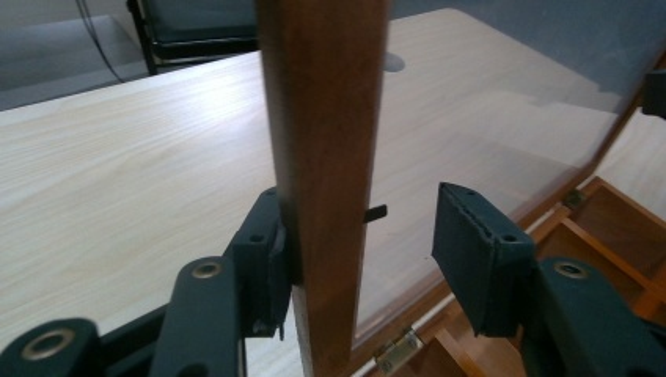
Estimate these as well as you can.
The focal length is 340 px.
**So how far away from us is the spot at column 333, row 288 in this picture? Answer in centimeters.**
8.6 cm

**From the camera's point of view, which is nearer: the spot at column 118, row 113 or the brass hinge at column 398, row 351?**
the brass hinge at column 398, row 351

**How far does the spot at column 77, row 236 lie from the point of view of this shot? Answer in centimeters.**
22.4 cm

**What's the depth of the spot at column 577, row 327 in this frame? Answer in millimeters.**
50 mm

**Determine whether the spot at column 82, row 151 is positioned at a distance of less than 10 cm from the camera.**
no

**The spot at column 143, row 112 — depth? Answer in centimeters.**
31.0 cm

